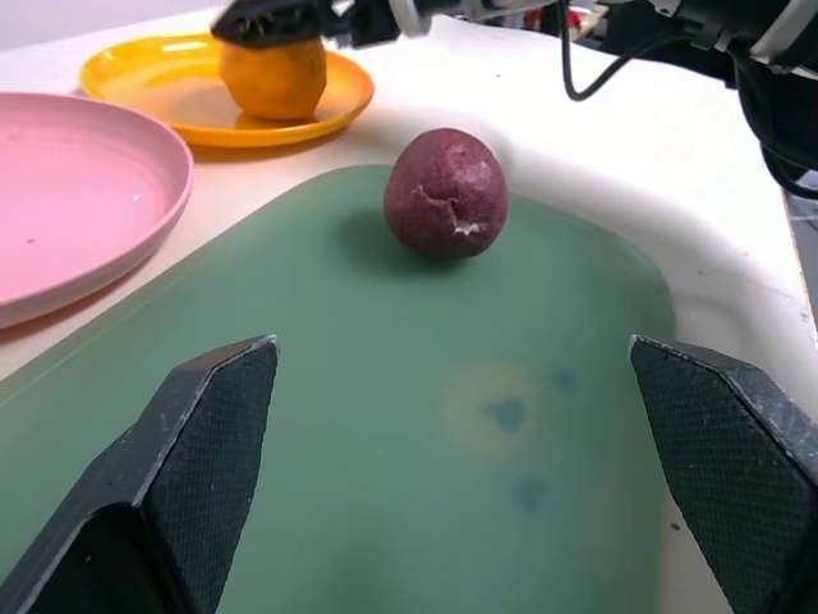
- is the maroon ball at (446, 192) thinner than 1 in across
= No
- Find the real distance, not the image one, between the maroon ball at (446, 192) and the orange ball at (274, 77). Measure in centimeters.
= 17
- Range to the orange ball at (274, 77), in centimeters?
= 32
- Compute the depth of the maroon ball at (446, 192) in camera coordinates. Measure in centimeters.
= 22
